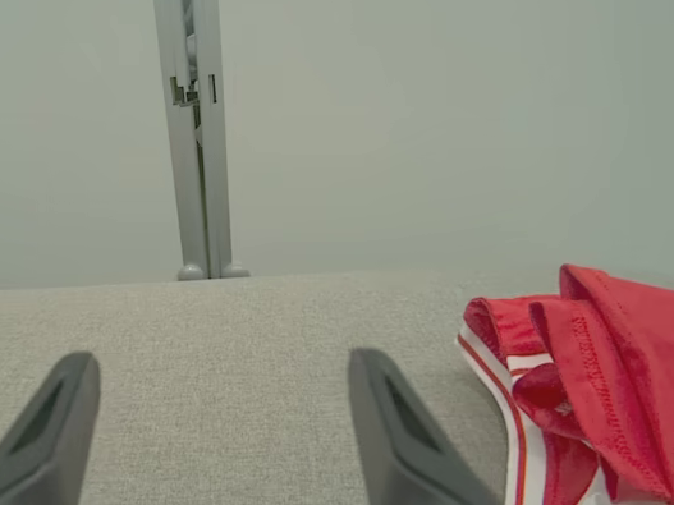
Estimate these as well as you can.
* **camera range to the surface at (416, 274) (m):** 0.58
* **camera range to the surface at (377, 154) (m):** 0.90
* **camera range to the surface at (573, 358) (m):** 0.30
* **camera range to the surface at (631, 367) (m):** 0.30
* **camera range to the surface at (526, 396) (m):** 0.33
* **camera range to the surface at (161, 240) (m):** 0.91
